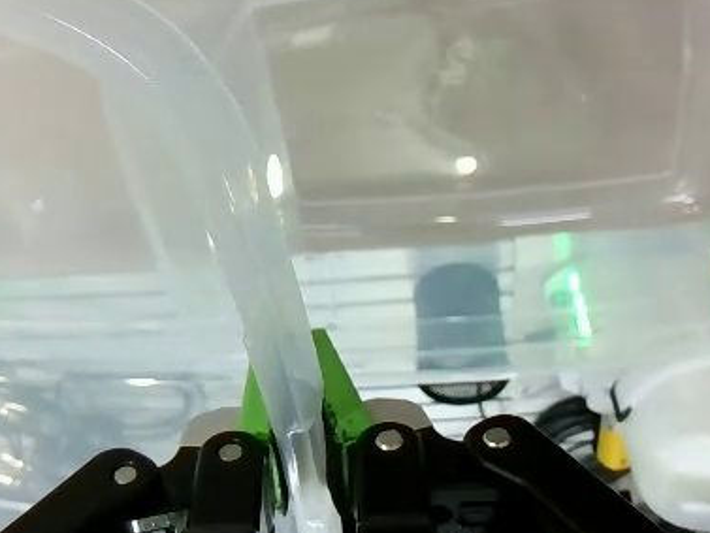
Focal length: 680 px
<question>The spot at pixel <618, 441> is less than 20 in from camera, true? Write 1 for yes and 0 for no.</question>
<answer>0</answer>
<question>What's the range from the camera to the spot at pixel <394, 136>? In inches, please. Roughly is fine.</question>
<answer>It's 15 in away.</answer>
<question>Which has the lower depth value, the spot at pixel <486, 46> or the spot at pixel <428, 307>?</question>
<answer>The spot at pixel <486, 46>, I think.</answer>
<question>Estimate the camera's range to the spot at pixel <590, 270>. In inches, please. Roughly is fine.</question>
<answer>Around 17 in.</answer>
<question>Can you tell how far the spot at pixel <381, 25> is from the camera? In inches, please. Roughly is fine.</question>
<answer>13 in or so.</answer>
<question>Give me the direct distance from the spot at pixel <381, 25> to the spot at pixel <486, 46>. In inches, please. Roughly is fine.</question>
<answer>I'd say 2 in.</answer>
